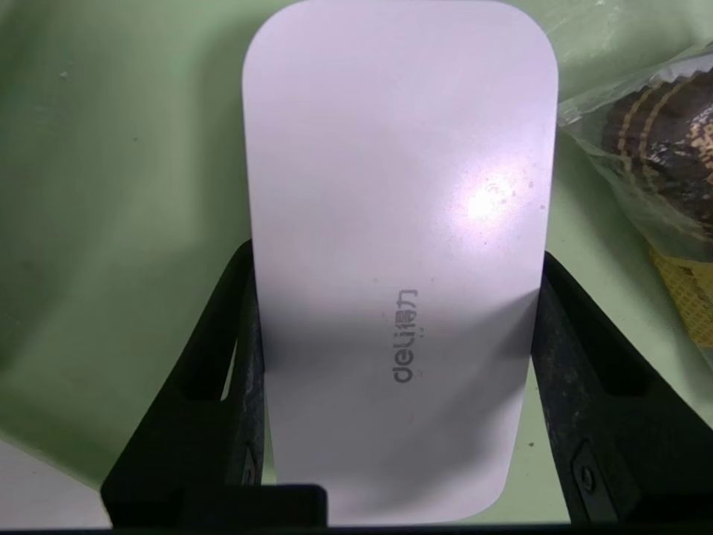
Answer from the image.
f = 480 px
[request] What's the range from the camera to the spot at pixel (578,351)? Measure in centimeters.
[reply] 9.3 cm
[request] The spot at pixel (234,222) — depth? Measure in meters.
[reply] 0.123 m
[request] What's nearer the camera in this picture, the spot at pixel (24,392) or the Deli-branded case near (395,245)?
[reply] The Deli-branded case near (395,245)
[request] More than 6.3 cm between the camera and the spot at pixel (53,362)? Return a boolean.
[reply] True
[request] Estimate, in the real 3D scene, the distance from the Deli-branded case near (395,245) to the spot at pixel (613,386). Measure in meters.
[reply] 0.050 m
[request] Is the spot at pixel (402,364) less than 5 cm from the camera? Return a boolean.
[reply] False
